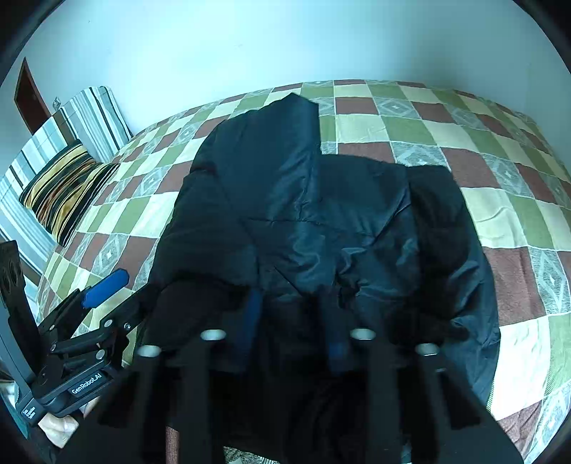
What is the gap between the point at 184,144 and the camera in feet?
1.653

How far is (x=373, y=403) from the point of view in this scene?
1.70 inches

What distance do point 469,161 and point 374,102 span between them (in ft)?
0.872

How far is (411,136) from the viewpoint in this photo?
33.0 centimetres

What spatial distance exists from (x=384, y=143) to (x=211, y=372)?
0.398m

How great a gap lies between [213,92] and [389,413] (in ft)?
3.004

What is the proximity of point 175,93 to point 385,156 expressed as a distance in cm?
85.1

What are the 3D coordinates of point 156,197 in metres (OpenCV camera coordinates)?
(-0.271, -0.087, 0.385)

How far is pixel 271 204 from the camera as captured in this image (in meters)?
0.159

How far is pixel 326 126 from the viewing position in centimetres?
39.8

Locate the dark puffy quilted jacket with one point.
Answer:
(321,221)

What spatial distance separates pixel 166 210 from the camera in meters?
0.349

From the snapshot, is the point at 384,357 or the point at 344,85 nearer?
the point at 384,357

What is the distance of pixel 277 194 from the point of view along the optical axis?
0.530 ft

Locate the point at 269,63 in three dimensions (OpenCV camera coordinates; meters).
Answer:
(-0.064, -0.575, 0.545)

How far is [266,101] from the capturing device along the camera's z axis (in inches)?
20.95

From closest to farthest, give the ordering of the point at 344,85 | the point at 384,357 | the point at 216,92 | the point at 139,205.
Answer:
the point at 384,357 → the point at 139,205 → the point at 344,85 → the point at 216,92

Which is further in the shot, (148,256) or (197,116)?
(197,116)
